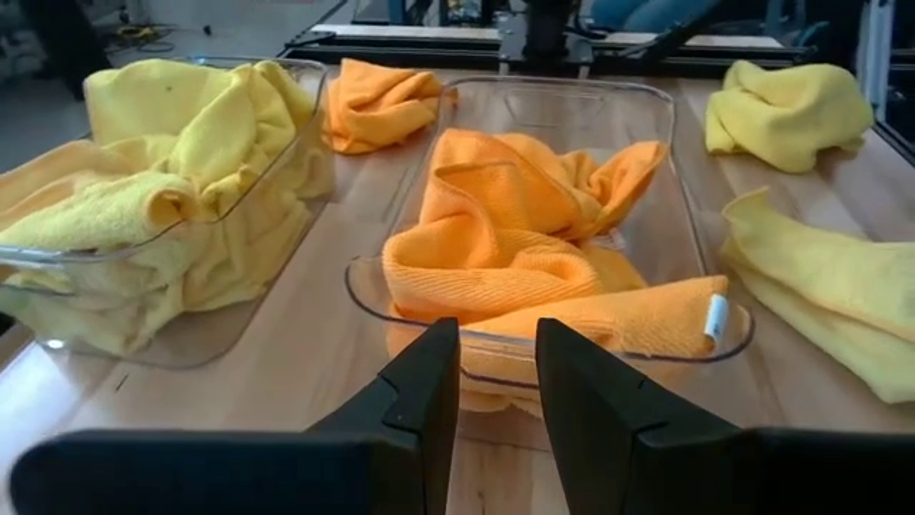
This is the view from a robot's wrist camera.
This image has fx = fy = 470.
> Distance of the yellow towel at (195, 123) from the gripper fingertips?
289 mm
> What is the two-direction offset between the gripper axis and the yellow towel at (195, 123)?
186 mm left, then 37 mm up
